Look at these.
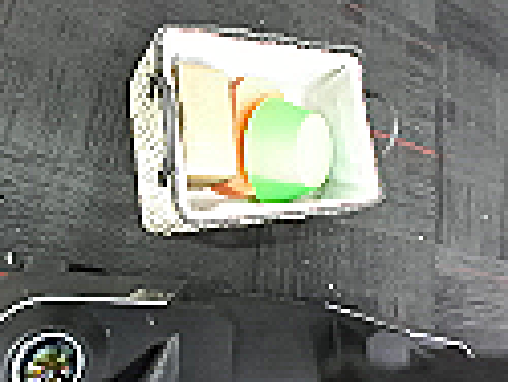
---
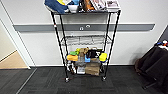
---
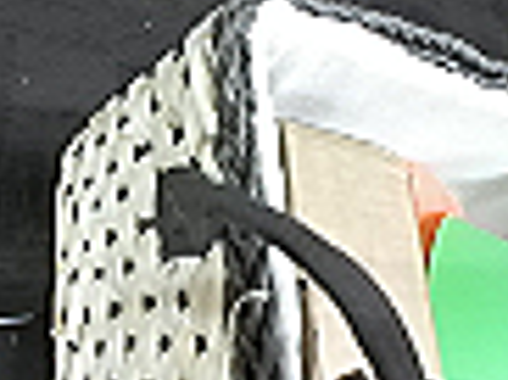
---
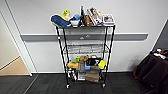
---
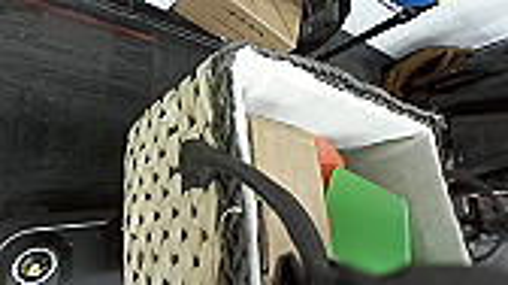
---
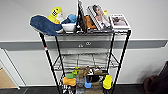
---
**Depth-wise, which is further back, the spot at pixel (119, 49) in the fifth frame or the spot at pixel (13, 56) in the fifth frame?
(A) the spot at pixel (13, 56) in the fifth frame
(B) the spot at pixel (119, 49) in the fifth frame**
B

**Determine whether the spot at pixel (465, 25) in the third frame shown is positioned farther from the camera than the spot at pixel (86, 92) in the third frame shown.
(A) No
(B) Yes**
B

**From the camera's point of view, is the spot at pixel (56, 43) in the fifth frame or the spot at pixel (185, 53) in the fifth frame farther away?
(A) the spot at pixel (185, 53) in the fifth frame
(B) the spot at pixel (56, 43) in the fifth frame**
A

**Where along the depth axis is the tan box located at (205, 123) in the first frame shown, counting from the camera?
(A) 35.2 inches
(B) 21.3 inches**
B

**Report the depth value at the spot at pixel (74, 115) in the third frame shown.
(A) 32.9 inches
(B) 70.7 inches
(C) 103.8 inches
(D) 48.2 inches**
A

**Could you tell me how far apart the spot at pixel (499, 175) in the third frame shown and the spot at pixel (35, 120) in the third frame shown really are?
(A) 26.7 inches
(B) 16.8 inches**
A

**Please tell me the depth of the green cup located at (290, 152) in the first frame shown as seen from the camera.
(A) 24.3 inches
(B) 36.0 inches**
A

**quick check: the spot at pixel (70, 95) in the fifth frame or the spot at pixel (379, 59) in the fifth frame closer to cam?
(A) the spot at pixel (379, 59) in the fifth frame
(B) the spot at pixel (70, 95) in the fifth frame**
B

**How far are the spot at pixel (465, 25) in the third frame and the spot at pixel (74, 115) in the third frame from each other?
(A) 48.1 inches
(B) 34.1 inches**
A

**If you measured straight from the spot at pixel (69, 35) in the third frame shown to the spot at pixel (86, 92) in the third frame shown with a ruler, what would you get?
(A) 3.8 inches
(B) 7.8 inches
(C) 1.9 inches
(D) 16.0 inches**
A

